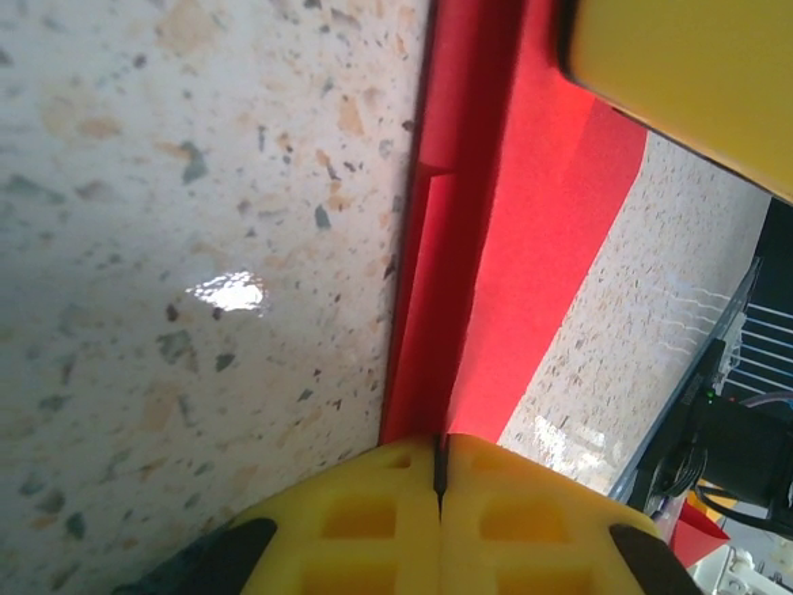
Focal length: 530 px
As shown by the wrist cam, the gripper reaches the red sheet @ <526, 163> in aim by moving up.
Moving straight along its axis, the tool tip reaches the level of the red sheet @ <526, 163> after 2 centimeters.
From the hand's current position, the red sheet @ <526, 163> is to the right.
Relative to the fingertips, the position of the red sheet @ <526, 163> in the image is higher.
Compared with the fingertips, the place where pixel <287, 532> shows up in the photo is lower.
